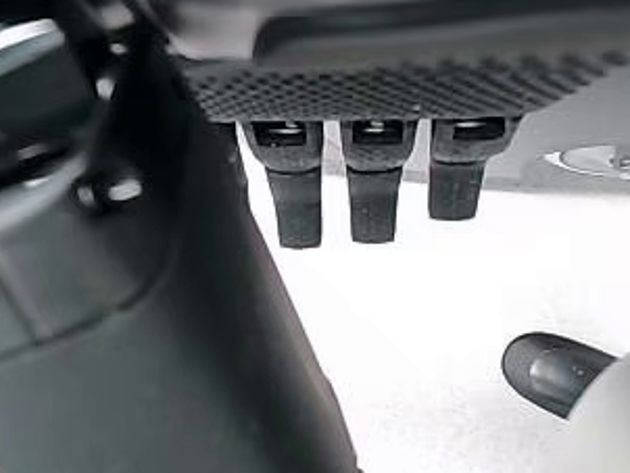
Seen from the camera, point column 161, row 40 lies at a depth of 7 centimetres.
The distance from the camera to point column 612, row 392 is 11 centimetres.
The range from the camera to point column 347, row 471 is 8 centimetres.
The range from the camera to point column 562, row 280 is 59 centimetres.
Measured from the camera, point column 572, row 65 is 7 centimetres away.
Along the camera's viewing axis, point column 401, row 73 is 8 centimetres out.
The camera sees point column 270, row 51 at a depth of 7 centimetres.
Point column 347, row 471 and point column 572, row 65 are 6 centimetres apart.
